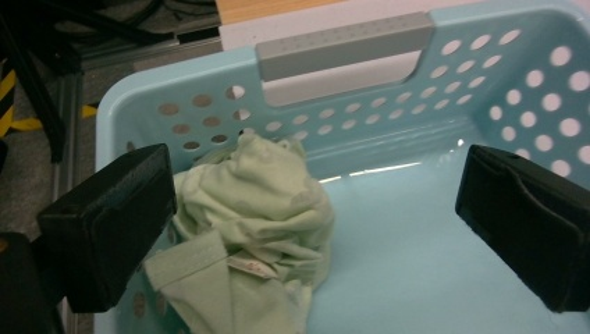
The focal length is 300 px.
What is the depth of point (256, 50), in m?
0.128
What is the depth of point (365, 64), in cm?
22.9
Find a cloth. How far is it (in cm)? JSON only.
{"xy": [255, 206], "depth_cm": 12.8}
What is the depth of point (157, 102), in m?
0.129
